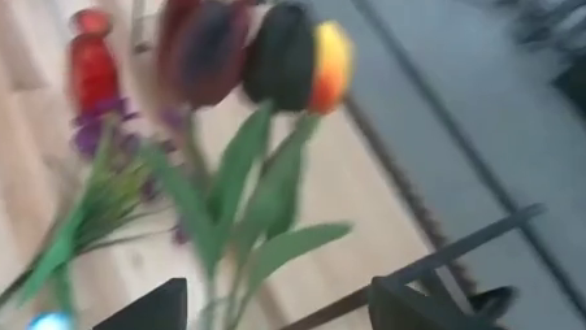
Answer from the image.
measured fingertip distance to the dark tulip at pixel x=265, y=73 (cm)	8.8
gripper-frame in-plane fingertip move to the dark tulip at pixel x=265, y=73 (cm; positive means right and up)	(-0.1, 5.2)
